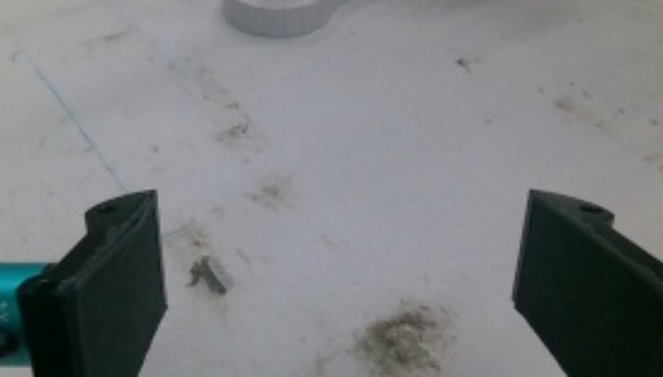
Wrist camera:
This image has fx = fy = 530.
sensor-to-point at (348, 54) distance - 26.5 cm.
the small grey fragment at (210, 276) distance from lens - 16.9 cm.
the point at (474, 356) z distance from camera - 15.7 cm.
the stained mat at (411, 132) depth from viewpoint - 22.7 cm.
